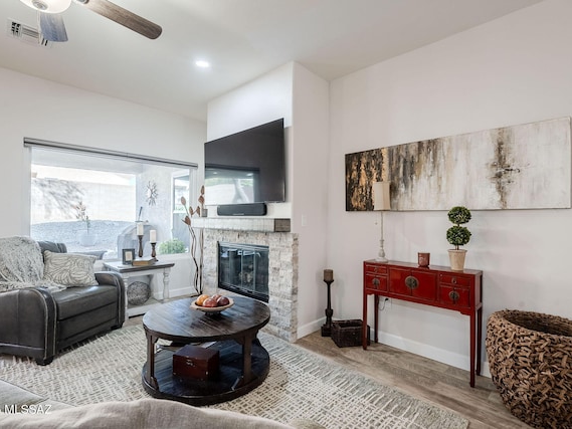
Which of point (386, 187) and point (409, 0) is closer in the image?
point (409, 0)

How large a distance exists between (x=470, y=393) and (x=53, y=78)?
510cm

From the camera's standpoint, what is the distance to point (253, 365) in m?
2.26

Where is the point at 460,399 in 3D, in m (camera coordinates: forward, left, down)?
(2.02, -1.20, 1.27)

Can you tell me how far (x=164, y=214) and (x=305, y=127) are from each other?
2.80 metres

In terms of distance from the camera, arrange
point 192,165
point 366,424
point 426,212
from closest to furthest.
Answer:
point 366,424
point 426,212
point 192,165

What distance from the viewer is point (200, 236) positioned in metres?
4.70

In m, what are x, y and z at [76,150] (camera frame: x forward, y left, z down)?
(3.67, 2.61, -0.80)

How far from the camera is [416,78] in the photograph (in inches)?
109

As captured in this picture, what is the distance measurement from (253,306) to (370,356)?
3.81 ft

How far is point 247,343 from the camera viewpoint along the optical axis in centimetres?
201

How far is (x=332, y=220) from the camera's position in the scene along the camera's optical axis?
3.39 metres

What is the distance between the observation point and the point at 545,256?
2.13 meters

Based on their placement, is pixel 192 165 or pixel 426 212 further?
pixel 192 165

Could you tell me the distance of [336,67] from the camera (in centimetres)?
316

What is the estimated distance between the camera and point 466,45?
2.50 m

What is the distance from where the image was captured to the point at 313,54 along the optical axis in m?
2.91

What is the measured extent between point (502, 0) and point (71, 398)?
161 inches

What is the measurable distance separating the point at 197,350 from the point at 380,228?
2001 mm

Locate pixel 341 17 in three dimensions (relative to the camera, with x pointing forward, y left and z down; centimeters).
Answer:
(237, -44, -158)

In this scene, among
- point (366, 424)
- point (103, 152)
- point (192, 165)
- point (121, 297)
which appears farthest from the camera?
point (192, 165)

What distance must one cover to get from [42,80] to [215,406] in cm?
398

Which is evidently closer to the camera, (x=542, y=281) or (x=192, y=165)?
(x=542, y=281)
